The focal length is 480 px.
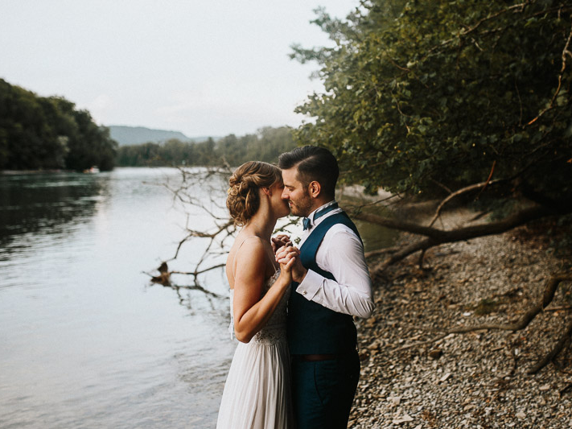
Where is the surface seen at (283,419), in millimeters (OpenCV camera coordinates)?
(-13, 1140, 2690)

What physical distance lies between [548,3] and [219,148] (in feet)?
26.9

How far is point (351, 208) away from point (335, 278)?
5479 mm

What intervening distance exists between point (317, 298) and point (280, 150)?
8195mm

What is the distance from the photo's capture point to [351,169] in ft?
24.2

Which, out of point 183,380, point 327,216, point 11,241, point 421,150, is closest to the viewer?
point 327,216

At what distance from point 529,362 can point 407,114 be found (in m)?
3.57

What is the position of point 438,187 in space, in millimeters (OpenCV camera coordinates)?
(3745, -653, 11856)

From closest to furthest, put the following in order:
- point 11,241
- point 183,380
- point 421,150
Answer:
1. point 421,150
2. point 183,380
3. point 11,241

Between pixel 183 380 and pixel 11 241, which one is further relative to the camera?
pixel 11 241

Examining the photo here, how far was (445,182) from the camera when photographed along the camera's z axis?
10050 millimetres

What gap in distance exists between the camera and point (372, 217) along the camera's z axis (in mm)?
9731

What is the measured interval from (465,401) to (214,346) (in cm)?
532

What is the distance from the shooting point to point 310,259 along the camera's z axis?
2586 millimetres

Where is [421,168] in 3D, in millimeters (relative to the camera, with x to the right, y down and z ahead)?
(1588, -535, 5624)

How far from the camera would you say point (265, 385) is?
8.82ft

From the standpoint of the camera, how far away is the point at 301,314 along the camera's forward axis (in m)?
2.62

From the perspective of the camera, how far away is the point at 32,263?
18.0 meters

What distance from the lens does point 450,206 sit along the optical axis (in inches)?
749

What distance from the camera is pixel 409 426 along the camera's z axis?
5272 mm

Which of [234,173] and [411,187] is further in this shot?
[411,187]

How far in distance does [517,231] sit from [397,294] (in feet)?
19.5

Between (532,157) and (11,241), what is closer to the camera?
(532,157)
